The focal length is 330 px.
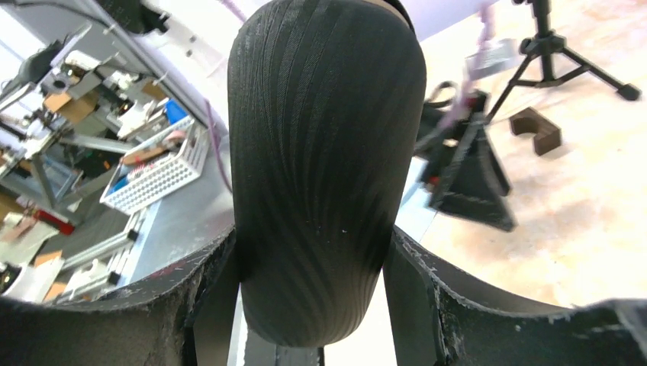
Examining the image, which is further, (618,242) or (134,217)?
(134,217)

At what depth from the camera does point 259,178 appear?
106 mm

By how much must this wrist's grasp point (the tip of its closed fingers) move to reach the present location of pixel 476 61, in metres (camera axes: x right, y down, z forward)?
(0.141, -0.131, 0.144)

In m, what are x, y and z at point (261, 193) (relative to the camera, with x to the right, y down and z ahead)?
(-0.020, 0.003, 0.108)

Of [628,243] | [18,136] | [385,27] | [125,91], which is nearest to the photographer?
[385,27]

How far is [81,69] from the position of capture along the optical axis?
2.624 feet

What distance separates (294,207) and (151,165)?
0.830 meters

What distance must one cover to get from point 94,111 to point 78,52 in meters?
2.132

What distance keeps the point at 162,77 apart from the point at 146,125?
62.3 cm

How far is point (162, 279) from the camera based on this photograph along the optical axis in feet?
0.275

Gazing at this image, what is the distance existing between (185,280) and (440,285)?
64mm

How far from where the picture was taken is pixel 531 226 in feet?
1.221

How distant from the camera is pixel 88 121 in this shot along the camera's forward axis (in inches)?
103.56

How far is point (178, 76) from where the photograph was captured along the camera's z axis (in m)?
0.826

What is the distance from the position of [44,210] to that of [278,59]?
175.06 inches

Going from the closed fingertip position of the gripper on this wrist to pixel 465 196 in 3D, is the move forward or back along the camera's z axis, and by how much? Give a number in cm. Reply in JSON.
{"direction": "forward", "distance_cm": 16.5}

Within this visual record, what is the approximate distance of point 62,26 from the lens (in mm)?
715

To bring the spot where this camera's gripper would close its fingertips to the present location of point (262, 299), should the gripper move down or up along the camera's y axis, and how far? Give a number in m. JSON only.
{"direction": "down", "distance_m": 0.024}

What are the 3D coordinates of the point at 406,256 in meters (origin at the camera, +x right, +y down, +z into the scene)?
(0.027, 0.024, 0.109)

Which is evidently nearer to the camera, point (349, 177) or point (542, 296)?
point (349, 177)

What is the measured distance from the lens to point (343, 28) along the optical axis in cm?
8.5

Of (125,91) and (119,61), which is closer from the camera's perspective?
(119,61)

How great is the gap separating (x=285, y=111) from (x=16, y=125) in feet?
11.136

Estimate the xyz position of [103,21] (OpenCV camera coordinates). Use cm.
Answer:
(-47.5, -35.2, 70.2)

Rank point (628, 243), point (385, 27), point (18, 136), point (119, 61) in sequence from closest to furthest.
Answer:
point (385, 27) → point (628, 243) → point (119, 61) → point (18, 136)

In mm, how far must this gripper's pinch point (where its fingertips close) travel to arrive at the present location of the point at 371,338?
292

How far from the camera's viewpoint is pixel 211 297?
0.097m
